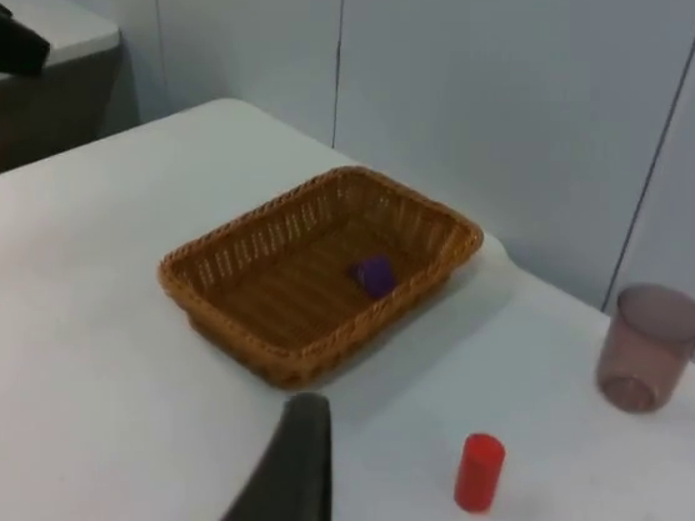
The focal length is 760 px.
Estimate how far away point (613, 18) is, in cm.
68.9
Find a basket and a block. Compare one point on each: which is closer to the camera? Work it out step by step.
Basket: at (236, 340), depth: about 62.9 cm
Block: at (373, 275), depth: about 76.5 cm
Comparison: 62.9 < 76.5
Closer to the camera: basket
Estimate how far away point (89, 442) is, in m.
0.617
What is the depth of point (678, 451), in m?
0.637
